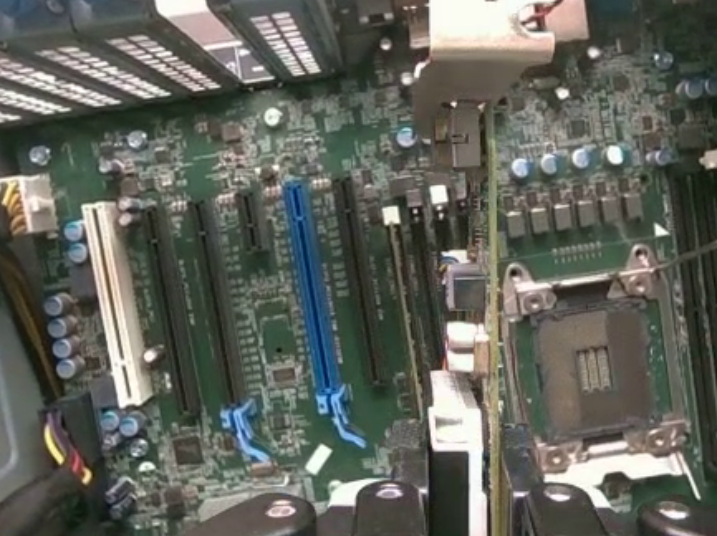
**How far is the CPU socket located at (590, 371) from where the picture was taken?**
29 cm

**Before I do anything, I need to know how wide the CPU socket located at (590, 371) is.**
5 cm

